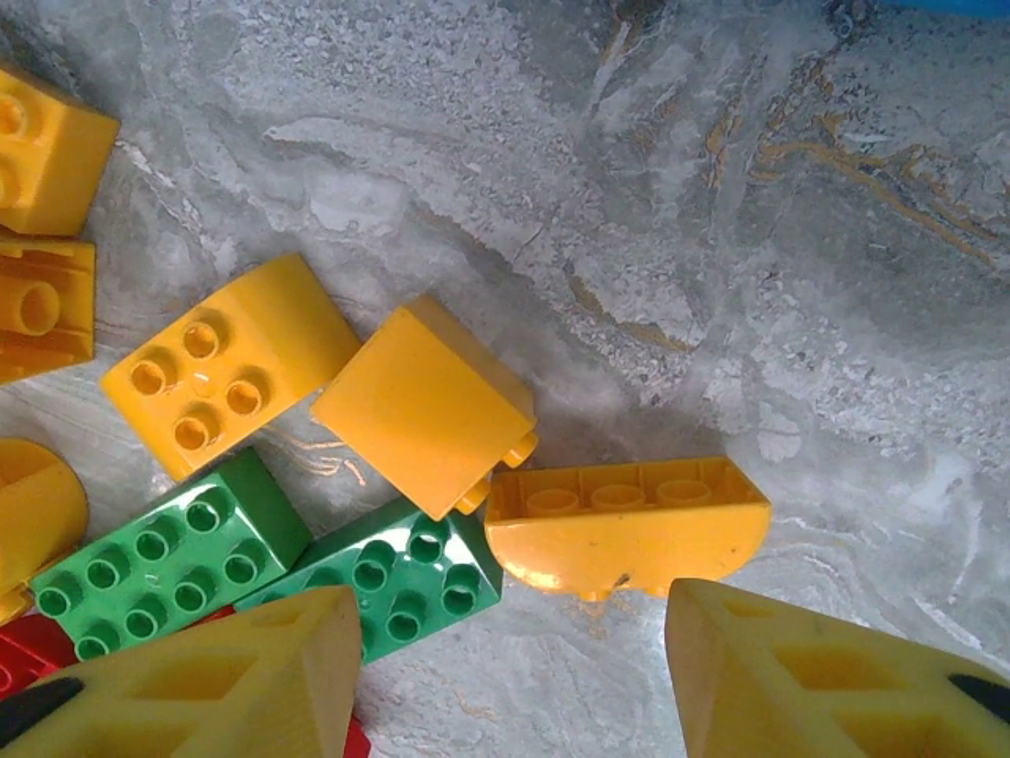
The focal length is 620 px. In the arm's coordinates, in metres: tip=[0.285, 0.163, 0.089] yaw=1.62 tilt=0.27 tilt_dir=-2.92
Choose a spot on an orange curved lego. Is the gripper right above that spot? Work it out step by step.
Orange curved lego: at (627, 523)
Going straight down, the gripper lands at: (522, 494)
Error right in the picture ~ 0.023 m
Error up in the picture ~ -0.004 m
Picture right, in the arm's axes = (cos(yaw), sin(yaw)) = (cos(1.62), sin(1.62)) = (-0.049, 0.999)
Picture up, in the arm's axes = (-sin(yaw), cos(yaw)) = (-0.999, -0.049)
Move = error right * picture right + error up * picture up = 0.023 * (-0.049, 0.999) + (-0.004) * (-0.999, -0.049) = (0.003, 0.023) m
New position = tip + move = (0.285, 0.163) + (0.003, 0.023) = (0.288, 0.186) m
Distance to move = sqrt(0.003**2 + 0.023**2) = 0.023 m
Lined up (within 0.02 m)? 0.023 >= 0.02, so no
